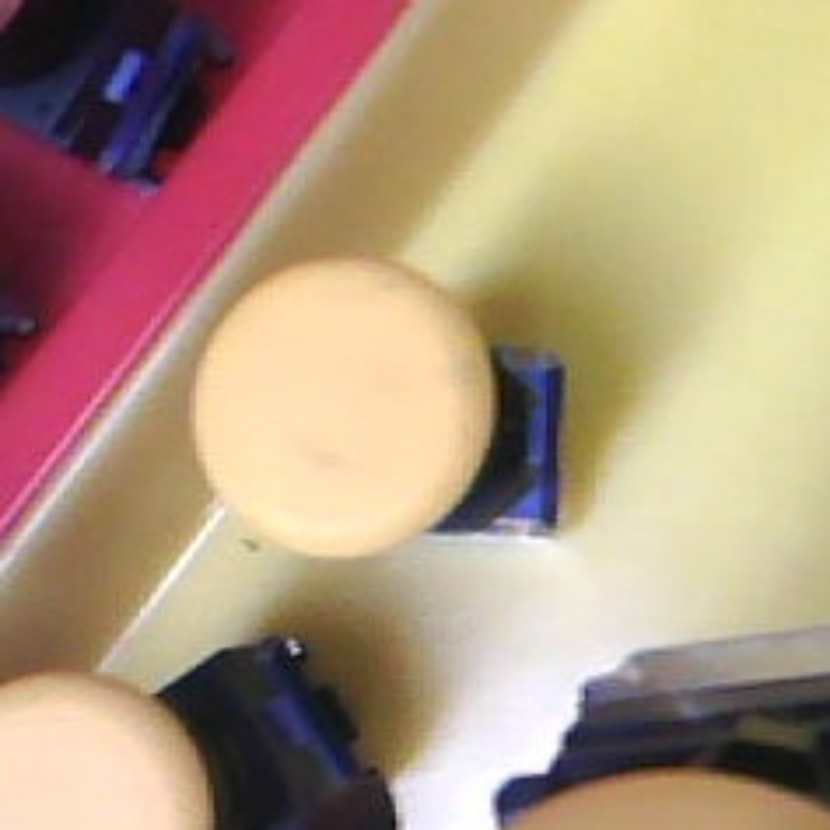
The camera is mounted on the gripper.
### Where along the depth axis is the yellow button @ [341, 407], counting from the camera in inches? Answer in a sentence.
From the viewpoint of this photo, the yellow button @ [341, 407] is 8.6 inches away.

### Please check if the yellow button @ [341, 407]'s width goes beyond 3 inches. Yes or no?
No.

